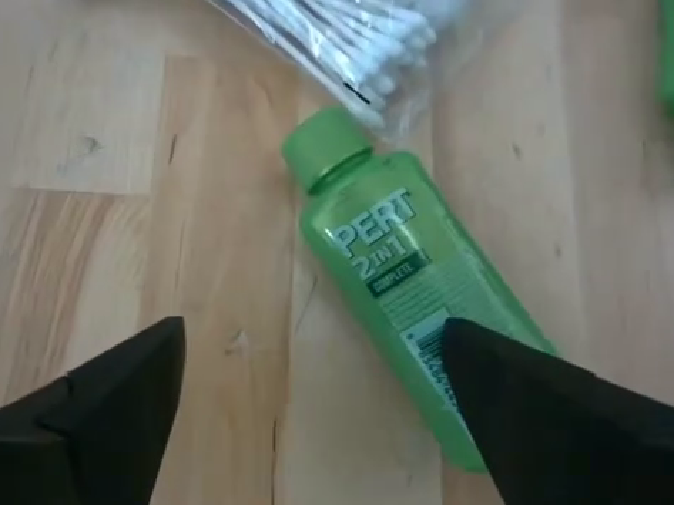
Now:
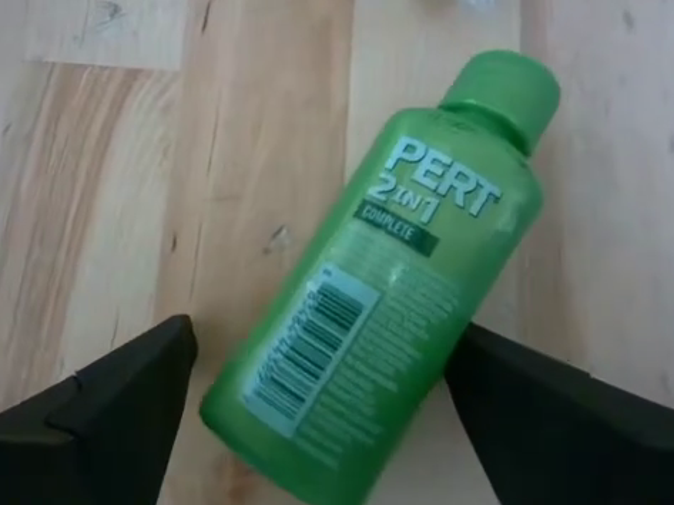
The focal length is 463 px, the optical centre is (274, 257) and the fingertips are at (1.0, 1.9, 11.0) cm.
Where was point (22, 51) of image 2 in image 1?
[10, 180]
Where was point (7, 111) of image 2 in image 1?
out of view
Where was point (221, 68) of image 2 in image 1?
[183, 195]
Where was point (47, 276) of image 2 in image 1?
[33, 378]
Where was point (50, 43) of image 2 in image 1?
[36, 173]
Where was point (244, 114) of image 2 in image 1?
[203, 234]
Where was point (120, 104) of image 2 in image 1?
[98, 225]
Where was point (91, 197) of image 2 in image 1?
[73, 306]
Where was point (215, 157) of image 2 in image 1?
[182, 270]
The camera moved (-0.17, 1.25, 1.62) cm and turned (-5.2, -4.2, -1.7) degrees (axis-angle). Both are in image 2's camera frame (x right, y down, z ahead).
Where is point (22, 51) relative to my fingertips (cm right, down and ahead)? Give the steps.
Same point in image 1: (10, 180)
Lens distortion: small
Without the rotation = (10, 180) rotated by (5.2, 4.2, 1.7) degrees = (52, 133)
Shift in y = 133 - 51 = 82 px
Pixels from centre = 133 - 257 = -124 px
Depth = (focal length * move down - pixels from centre * move ahead) / shift = (463 * 1.25 - (-124) * 1.62) / 82 = (578.75 - (-200.88)) / 82 = 779.63 / 82 = 9.5 cm
Right of the camera = (x - centre x) * depth / focal length = (22 - 274) * 9.5 / 463 = -5.2 cm
Down from the camera = (y - centre y) * depth / focal length = (51 - 257) * 9.5 / 463 = -4.2 cm
From the fingertips = (right, down, depth) - fingertips = (-5.2, -4.2, 9.5) - (1.0, 1.9, 11.0) = (-6.2, -6.1, -1.5) cm
Between the fingers? no
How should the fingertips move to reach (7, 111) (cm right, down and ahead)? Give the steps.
Same point in image 1: out of view, so can't triangulate
Estimated depth ~ 9.3 cm
Right of the camera = (x - centre x) * depth / focal length = (7 - 274) * 9.3 / 463 = -5.4 cm
Down from the camera = (y - centre y) * depth / focal length = (111 - 257) * 9.3 / 463 = -2.9 cm
From the fingertips = (right, down, depth) - fingertips = (-5.4, -2.9, 9.3) - (1.0, 1.9, 11.0) = (-6.4, -4.8, -1.7) cm
Between the fingers? no
